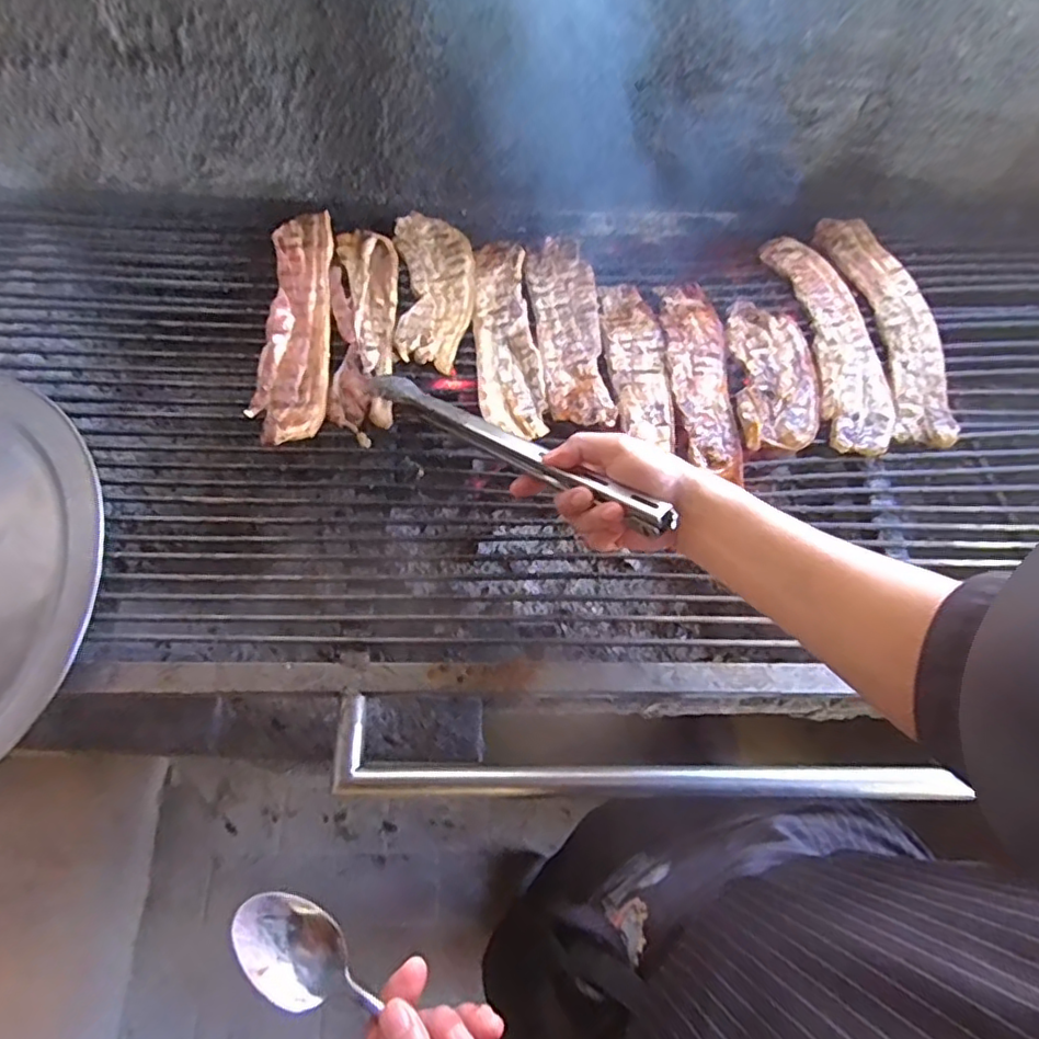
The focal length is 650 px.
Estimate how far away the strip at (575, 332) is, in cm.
71.8
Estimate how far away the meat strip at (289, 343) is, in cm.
71.2
